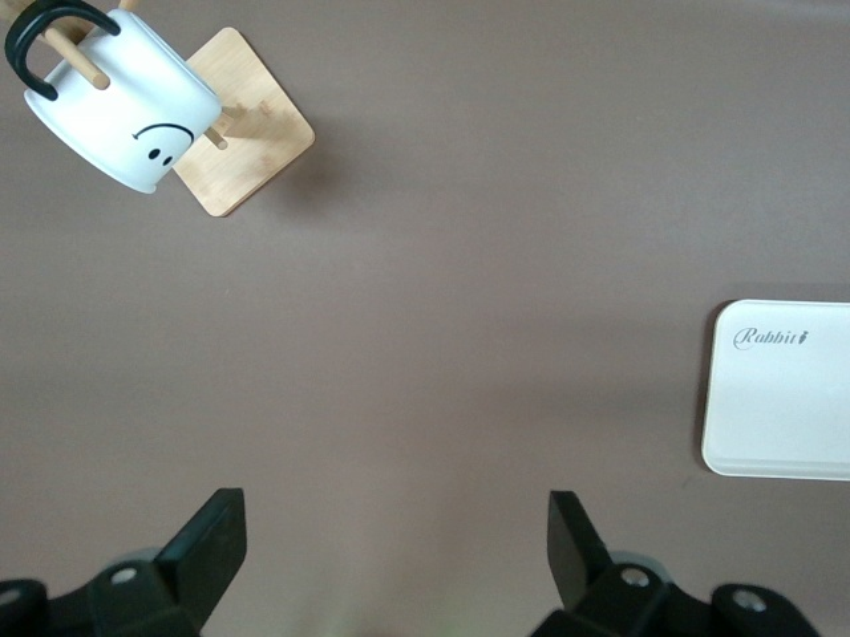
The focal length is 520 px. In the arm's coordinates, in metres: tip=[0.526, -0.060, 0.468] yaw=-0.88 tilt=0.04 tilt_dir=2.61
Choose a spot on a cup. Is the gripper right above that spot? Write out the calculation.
Cup: pixel (134, 126)
Going straight down, the gripper lands at: (434, 336)
Offset right in the image: about -0.187 m
Offset up in the image: about 0.178 m
Image right, in the arm's axes = (cos(yaw), sin(yaw)) = (cos(-0.88), sin(-0.88)) = (0.637, -0.771)
Image up, in the arm's axes = (-sin(yaw), cos(yaw)) = (0.771, 0.637)
Move = offset right * image right + offset up * image up = -0.187 * (0.637, -0.771) + 0.178 * (0.771, 0.637) = (0.018, 0.258) m
Target = tip + move = (0.526, -0.060) + (0.018, 0.258) = (0.544, 0.198) m
Distance to move = sqrt(0.018^2 + 0.258^2) = 0.259 m
Lined up (within 0.02 m)? 0.259 >= 0.02, so no
